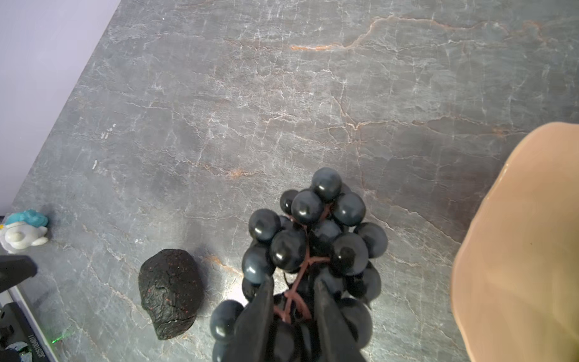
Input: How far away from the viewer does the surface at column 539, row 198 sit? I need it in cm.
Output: 15
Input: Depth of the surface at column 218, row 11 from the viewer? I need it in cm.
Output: 32
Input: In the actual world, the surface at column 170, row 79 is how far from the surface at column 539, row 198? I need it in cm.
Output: 44
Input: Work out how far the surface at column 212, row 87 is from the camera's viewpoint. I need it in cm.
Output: 30
